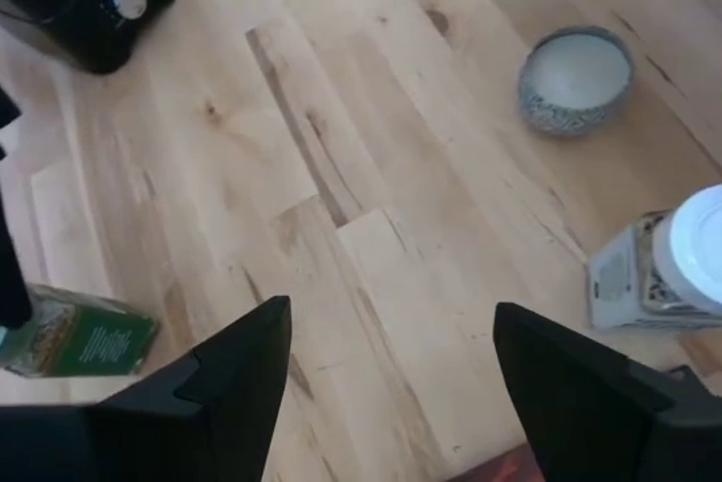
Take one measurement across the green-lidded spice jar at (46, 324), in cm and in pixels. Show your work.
Physical span ≈ 4.7 cm
Edge pixels: (46, 287), (46, 376)
Span in the image = 376 - 287 = 89 px
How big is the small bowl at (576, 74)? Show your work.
Physical span ≈ 6.5 cm
Edge pixels: (576, 27), (576, 134)
Span in the image = 134 - 27 = 107 px
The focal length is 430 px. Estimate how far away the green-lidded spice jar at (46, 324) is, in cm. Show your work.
Distance from the camera = focal length · physical span / span in the image = 430 · 4.7 / 89 = 22.7 cm
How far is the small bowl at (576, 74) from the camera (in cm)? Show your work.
Distance from the camera = focal length · physical span / span in the image = 430 · 6.5 / 107 = 26.1 cm
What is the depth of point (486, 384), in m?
0.24
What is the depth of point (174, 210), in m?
0.33
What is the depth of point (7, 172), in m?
0.38
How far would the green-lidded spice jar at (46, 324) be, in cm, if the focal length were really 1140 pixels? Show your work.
Distance from the camera = focal length · physical span / span in the image = 1140 · 4.7 / 89 = 60.2 cm
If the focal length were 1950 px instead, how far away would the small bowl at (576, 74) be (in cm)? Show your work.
Distance from the camera = focal length · physical span / span in the image = 1950 · 6.5 / 107 = 118.5 cm
